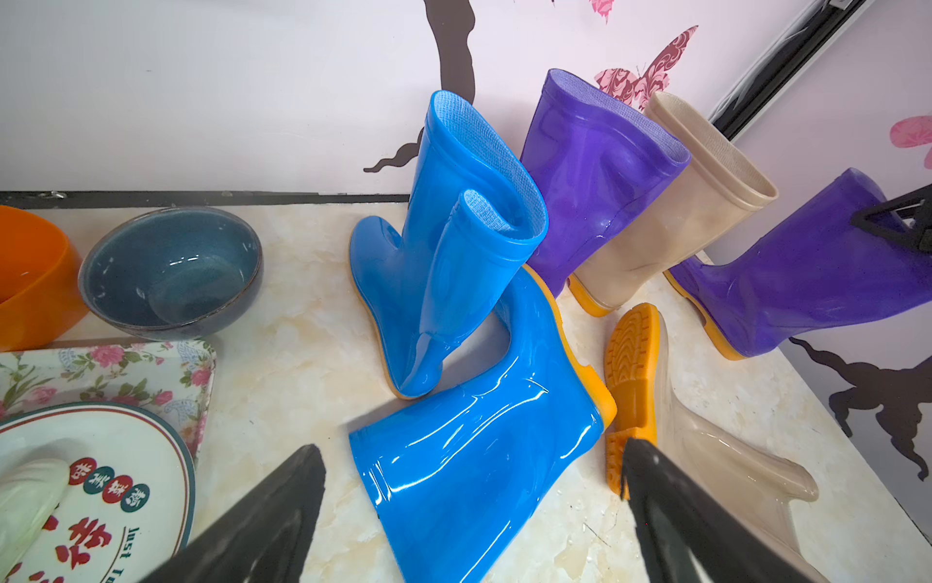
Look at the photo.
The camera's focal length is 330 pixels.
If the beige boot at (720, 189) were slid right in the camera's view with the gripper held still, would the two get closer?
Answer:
no
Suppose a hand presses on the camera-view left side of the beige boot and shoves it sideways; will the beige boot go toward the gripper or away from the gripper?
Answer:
away from the gripper
